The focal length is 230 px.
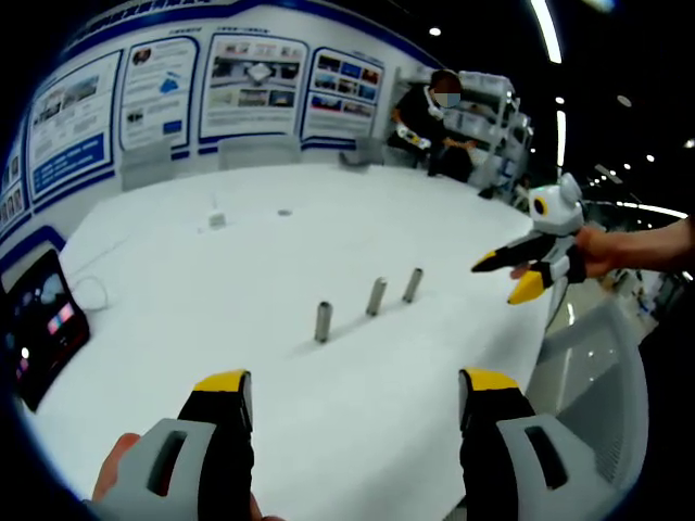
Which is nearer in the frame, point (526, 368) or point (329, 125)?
point (526, 368)

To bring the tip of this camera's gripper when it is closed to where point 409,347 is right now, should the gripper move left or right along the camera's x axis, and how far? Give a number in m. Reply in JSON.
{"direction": "right", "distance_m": 0.069}

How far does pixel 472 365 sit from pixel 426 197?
2.634 feet

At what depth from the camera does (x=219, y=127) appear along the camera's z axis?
1488mm

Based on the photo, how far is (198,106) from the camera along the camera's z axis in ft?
4.064

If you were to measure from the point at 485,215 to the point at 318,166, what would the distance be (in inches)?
33.13

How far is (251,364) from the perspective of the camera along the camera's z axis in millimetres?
214

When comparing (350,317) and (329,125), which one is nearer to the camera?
(350,317)

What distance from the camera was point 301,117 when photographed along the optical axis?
191.0 cm

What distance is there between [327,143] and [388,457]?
8.626 feet

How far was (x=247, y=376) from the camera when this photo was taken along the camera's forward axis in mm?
93

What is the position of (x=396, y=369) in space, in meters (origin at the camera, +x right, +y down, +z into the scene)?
(0.051, 0.118, 0.241)

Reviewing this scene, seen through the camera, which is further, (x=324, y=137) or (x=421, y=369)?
(x=324, y=137)

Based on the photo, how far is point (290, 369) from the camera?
22.0 centimetres

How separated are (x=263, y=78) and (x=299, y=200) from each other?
5.895ft

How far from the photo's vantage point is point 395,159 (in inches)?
59.20

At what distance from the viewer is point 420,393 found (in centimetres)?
21.7

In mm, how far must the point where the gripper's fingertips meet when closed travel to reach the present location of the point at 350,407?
113

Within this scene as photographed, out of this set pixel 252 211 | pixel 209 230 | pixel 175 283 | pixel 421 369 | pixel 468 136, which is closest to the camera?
pixel 421 369

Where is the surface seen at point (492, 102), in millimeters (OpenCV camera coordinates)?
(1553, -1807, 1704)

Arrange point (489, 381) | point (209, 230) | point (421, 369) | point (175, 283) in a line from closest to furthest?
point (489, 381), point (421, 369), point (175, 283), point (209, 230)

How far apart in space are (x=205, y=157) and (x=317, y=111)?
1.197 m

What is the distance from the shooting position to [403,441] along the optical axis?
0.556 ft

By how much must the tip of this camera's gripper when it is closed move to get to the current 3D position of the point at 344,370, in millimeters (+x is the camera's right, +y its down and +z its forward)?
(-11, 54, 116)

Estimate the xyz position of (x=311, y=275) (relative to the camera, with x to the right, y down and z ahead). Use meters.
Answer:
(-0.064, 0.014, 0.357)

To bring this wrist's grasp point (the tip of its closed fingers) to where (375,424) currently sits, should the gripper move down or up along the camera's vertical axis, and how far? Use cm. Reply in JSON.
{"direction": "down", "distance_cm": 9.4}

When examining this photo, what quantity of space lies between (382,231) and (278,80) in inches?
80.03
